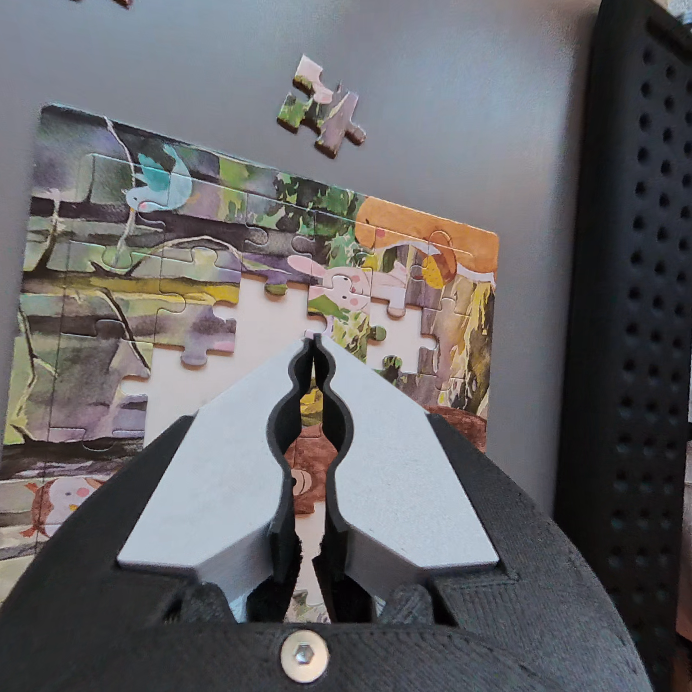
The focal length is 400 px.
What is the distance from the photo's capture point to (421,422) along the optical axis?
9.4 centimetres

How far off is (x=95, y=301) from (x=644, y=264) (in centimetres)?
29.7

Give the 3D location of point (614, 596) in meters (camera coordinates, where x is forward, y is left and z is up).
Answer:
(0.229, -0.150, -0.144)

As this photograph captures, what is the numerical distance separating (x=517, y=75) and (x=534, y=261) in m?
0.11

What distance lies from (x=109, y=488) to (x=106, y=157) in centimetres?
13.3

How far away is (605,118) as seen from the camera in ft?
0.88

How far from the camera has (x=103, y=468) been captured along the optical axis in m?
0.14

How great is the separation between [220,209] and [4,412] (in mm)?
110

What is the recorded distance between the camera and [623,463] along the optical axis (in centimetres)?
24.1

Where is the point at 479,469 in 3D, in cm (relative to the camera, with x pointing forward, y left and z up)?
(8.2, -2.6, -2.5)

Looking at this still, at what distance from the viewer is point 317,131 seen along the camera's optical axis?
0.633 feet

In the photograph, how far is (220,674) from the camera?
44 millimetres

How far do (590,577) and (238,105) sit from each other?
0.649 feet

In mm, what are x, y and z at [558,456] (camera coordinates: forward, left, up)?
(248, -126, -68)

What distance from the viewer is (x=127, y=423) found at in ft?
0.47

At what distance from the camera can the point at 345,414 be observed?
3.79 inches

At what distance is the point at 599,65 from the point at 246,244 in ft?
0.85

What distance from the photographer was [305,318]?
18.2cm
